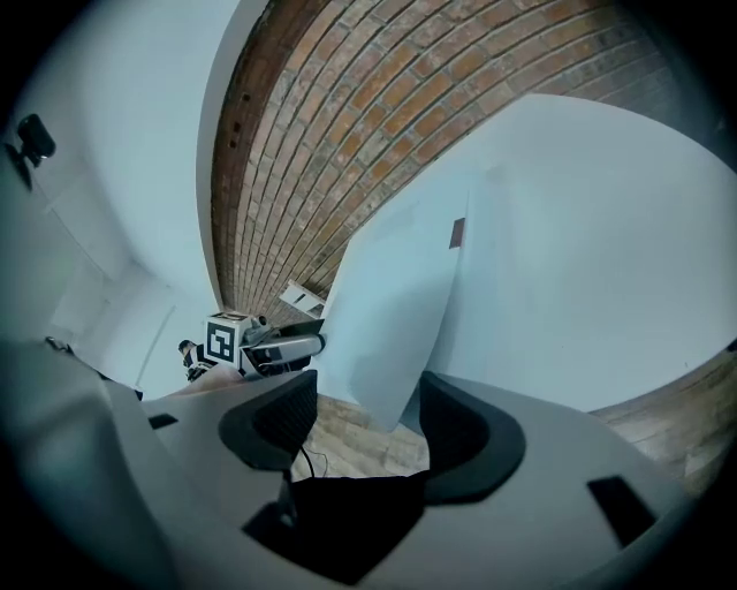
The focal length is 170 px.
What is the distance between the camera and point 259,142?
44.1 cm

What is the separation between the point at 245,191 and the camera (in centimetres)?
61.3

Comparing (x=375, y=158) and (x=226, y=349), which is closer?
(x=226, y=349)

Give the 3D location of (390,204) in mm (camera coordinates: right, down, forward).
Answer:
(71, -285, 548)

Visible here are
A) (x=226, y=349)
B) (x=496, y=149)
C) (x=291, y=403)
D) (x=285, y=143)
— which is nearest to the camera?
(x=291, y=403)

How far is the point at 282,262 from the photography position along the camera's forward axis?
0.978 metres

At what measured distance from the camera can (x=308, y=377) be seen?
80 millimetres

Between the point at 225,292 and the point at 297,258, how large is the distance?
1.381 m

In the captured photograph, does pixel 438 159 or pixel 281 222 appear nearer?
pixel 438 159

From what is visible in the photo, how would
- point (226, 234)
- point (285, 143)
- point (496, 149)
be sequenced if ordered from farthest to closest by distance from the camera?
point (226, 234) > point (285, 143) > point (496, 149)

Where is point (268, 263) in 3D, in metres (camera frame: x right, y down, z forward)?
(-0.645, -0.166, 1.014)

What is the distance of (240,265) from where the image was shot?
110.0 cm

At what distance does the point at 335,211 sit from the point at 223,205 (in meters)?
0.621

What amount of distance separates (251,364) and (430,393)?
234mm

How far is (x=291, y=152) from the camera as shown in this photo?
18.62 inches

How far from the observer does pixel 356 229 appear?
0.707 m

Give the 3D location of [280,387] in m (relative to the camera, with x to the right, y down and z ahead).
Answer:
(-0.038, 0.042, 0.064)

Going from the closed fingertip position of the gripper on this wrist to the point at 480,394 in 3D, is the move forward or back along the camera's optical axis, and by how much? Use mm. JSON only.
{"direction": "back", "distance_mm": 53}

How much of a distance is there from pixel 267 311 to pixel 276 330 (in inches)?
69.45

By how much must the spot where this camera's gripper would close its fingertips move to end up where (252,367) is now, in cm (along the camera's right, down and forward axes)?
(-15.3, 5.4, 9.3)

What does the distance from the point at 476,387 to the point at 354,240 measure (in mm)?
667

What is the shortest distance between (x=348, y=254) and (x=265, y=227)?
498 millimetres

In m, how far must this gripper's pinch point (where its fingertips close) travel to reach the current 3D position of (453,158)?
0.509

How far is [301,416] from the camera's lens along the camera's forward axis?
0.231ft

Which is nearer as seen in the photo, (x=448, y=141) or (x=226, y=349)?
(x=226, y=349)

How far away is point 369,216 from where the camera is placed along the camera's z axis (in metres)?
0.641

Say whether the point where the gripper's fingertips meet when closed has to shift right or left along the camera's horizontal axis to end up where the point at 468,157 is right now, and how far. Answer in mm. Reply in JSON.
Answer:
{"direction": "right", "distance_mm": 227}
